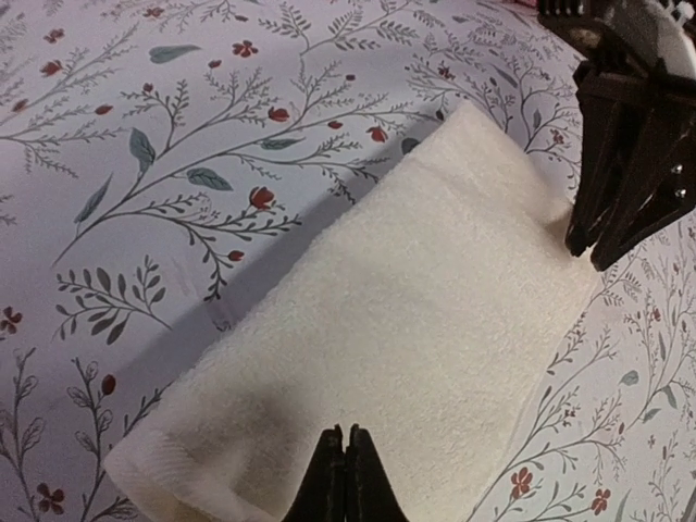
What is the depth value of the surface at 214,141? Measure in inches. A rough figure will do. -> 7 in
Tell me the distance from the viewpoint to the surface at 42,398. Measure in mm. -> 106 mm
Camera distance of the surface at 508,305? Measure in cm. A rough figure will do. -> 17 cm
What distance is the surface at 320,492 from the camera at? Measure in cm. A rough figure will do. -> 6 cm
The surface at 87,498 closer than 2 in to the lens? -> no
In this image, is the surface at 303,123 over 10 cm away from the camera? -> yes
